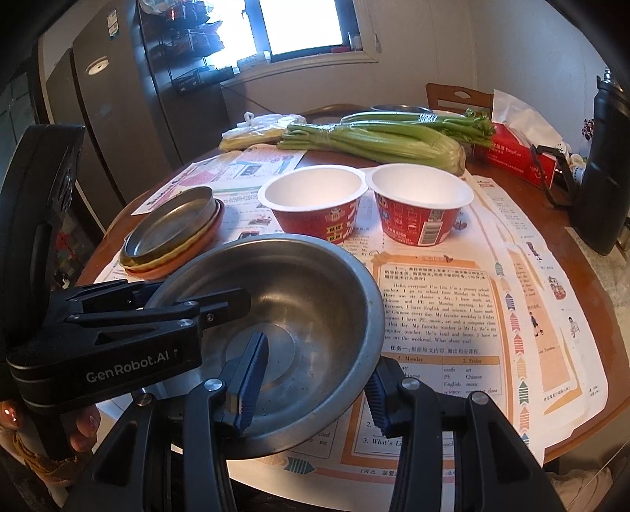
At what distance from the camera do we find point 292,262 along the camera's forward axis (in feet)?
0.538

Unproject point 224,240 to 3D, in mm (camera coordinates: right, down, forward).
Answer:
(-106, -43, 276)

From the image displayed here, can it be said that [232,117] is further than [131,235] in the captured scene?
Yes

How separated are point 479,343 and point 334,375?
0.111 m

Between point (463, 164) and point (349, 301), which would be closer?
point (349, 301)

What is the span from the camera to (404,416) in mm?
66

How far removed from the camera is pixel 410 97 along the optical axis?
1.012 metres

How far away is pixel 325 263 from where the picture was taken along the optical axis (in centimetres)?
15.0

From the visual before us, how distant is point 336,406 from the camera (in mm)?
79

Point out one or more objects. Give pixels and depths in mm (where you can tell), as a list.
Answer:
- red tissue box [520,154]
- fridge [99,130]
- large steel bowl [299,315]: 162 mm

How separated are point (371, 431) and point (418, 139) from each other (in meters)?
0.385

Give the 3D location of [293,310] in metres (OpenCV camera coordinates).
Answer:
(-0.013, 0.024, 0.165)

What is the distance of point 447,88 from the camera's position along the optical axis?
0.783m

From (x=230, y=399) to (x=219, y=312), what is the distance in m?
0.062

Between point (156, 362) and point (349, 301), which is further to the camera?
point (349, 301)

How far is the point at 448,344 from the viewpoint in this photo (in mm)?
147

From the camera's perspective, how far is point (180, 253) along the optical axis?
0.224m

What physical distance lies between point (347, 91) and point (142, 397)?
1.494m
